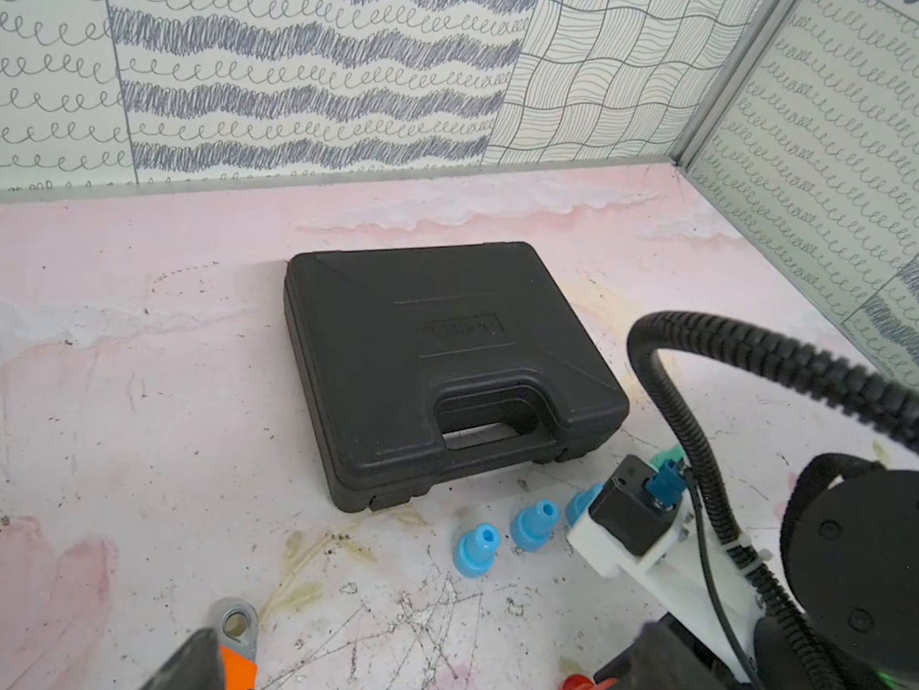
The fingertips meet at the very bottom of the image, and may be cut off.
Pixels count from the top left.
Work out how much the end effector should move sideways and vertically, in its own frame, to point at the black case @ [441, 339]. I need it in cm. 1.0 cm to the right, then 8.1 cm down
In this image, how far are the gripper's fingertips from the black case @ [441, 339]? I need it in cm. 30.8 cm
